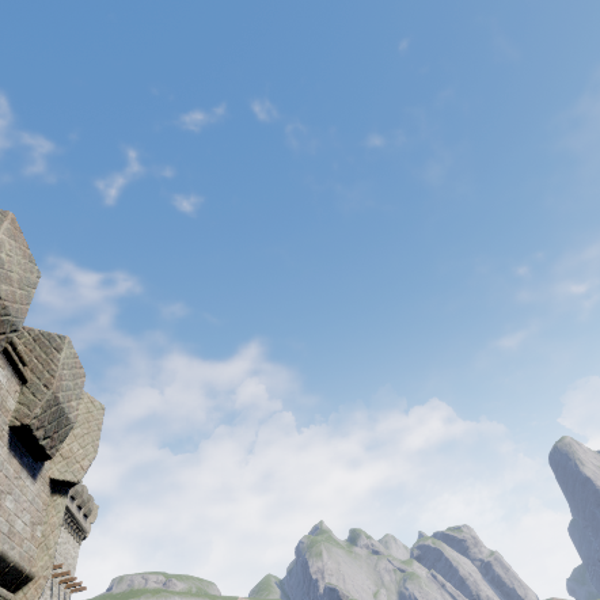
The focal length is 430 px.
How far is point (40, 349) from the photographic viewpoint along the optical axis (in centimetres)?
889

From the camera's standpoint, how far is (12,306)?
22.5 feet

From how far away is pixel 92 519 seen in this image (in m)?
52.5

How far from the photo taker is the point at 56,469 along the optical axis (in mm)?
9645

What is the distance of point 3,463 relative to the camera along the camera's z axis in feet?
25.5

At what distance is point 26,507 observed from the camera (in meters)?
8.55

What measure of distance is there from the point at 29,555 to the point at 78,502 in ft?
150

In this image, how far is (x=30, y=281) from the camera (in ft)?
24.5

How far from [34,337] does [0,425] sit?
192 cm

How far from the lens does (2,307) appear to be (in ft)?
21.8

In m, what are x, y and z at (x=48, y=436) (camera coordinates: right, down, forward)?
(-4.35, 2.30, 8.61)

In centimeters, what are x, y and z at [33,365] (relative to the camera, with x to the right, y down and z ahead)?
(-470, 107, 865)

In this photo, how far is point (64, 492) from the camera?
9.80m

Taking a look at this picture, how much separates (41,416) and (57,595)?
4668 centimetres

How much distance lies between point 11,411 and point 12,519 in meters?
1.71

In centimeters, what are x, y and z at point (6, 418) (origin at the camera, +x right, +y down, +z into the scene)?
(-461, 180, 784)
